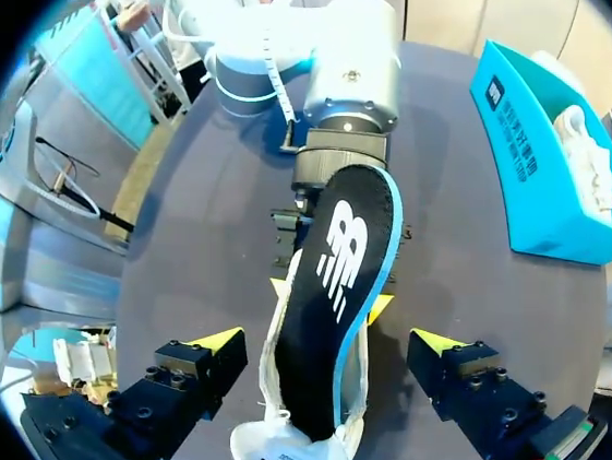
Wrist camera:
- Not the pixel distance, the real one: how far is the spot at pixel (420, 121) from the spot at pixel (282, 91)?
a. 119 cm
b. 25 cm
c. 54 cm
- b
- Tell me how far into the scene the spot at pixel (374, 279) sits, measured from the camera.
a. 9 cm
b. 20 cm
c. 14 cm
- a
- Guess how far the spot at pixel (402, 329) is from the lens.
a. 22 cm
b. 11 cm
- a
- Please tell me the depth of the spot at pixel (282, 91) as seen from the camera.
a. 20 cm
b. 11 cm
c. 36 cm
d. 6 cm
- a
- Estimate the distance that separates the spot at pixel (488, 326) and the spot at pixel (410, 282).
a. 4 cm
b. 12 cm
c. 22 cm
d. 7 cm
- b
